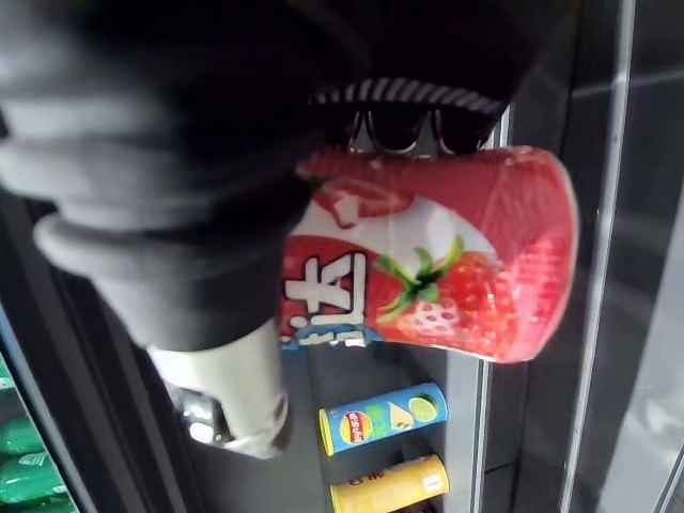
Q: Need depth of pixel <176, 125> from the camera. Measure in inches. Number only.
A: 1.7
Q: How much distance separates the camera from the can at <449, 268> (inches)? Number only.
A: 3.2
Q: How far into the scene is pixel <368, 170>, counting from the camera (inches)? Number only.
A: 3.3
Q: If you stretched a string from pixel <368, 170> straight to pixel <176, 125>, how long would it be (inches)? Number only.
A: 2.0
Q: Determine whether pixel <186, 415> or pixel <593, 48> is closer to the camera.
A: pixel <186, 415>
